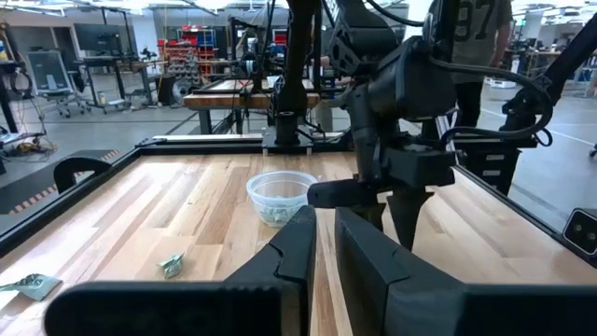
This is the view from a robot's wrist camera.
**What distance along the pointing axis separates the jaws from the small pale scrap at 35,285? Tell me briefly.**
6.5 inches or so.

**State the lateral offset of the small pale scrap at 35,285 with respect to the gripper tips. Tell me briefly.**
11.8 inches to the left.

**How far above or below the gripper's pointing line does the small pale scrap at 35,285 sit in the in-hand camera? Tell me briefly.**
6.8 inches down in the tool frame.

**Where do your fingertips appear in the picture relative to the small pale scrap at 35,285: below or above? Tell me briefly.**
In the picture, the fingertips are above the small pale scrap at 35,285.

